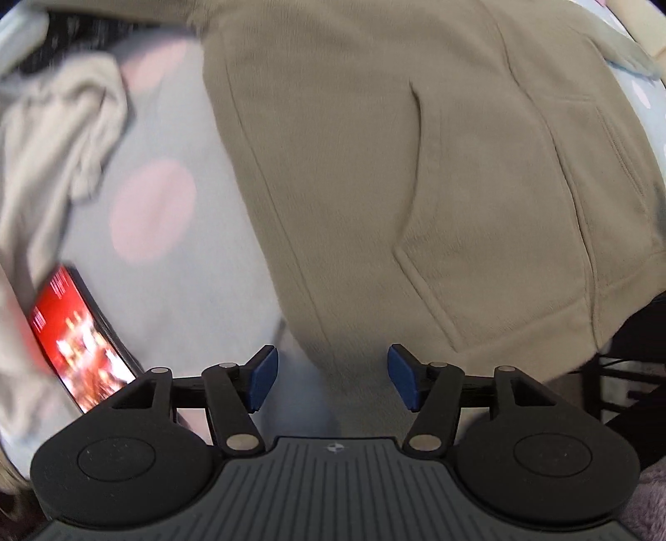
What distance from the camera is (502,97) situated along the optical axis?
0.646ft

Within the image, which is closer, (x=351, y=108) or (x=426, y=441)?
(x=426, y=441)

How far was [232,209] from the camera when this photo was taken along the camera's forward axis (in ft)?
0.603

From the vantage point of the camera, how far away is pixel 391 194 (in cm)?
18.1

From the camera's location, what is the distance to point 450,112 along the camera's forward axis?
0.617 feet

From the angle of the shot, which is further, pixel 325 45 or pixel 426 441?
pixel 325 45

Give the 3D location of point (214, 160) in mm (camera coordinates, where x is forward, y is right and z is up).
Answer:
(185, -80, 78)

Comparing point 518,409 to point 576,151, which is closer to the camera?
point 518,409

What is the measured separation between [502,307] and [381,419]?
4.25 inches

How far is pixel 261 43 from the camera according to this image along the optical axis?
0.549 ft

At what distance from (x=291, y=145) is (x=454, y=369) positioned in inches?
5.92

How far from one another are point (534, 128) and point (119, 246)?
328 millimetres

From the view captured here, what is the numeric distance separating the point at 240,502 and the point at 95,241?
211mm

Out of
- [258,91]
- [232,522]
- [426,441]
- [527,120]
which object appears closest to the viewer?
[232,522]

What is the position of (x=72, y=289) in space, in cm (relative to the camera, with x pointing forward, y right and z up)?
(16.0, -18.3, -0.7)

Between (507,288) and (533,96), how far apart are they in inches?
7.28

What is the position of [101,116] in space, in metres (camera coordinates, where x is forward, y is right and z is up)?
(0.163, -0.179, 0.125)

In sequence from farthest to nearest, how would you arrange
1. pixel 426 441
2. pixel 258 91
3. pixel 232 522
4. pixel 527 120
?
pixel 527 120 → pixel 258 91 → pixel 426 441 → pixel 232 522

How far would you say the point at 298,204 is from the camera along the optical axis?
174mm

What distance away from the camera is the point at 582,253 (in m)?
0.197

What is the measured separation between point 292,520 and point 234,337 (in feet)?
0.484

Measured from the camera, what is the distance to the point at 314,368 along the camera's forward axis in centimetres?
18.2

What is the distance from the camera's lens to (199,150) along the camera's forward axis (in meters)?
0.184
